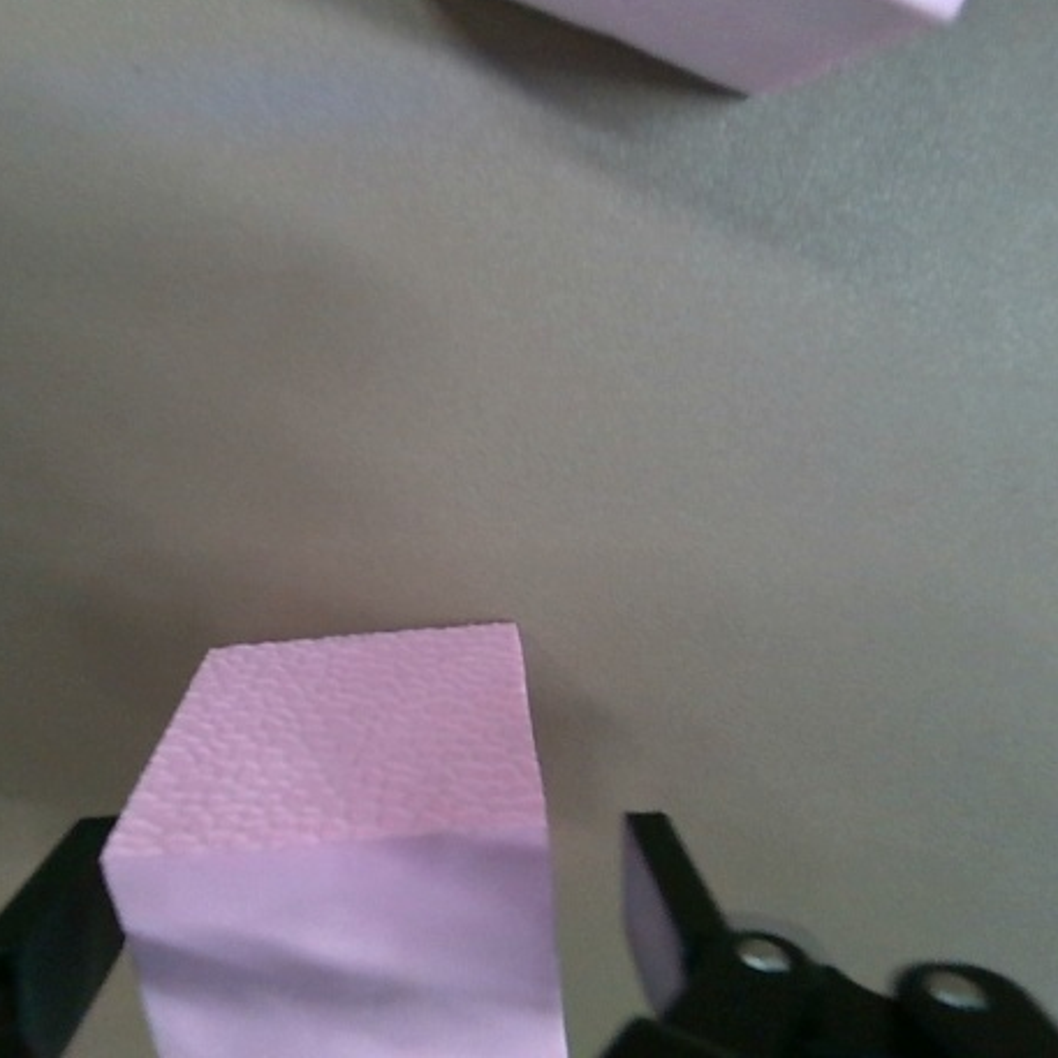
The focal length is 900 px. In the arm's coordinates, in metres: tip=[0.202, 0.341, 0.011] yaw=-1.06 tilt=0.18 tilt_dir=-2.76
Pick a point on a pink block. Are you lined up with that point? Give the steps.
Pink block: pixel (341, 853)
Going straight down, the gripper lands at: (377, 832)
Offset right in the picture ≈ -0.001 m
Offset up in the picture ≈ 0.029 m (measured parallel to the ground, though from here the point appears below the landing spot)
Picture right, in the arm's axes = (cos(yaw), sin(yaw)) = (cos(-1.06), sin(-1.06)) = (0.489, -0.872)
Picture up, in the arm's axes = (-sin(yaw), cos(yaw)) = (0.872, 0.489)
Move = offset right × picture right + offset up × picture up = -0.001 × (0.489, -0.872) + 0.029 × (0.872, 0.489) = (0.025, 0.015) m
New position = tip + move = (0.202, 0.341) + (0.025, 0.015) = (0.227, 0.356) m
Distance to move = √(0.025² + 0.015²) = 0.029 m
Lined up (within 0.02 m)? 0.029 ≥ 0.02, so no
